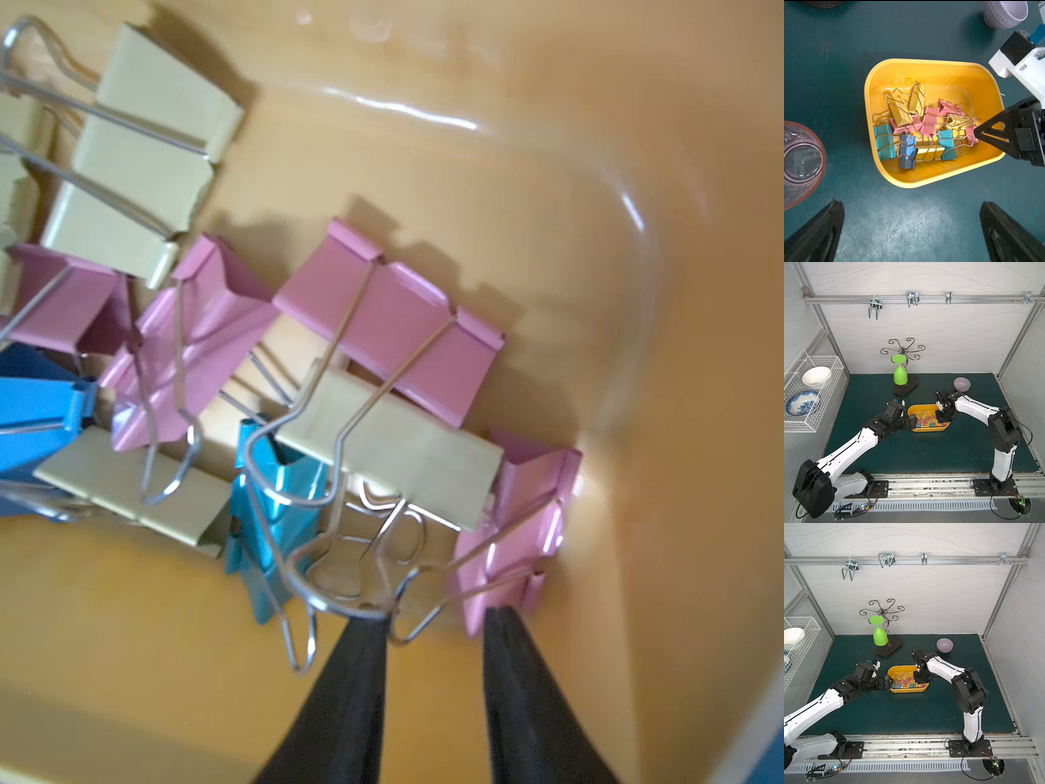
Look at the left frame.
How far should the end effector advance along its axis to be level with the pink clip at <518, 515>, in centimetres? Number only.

2.8

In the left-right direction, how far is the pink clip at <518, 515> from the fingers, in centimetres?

2.4 to the right

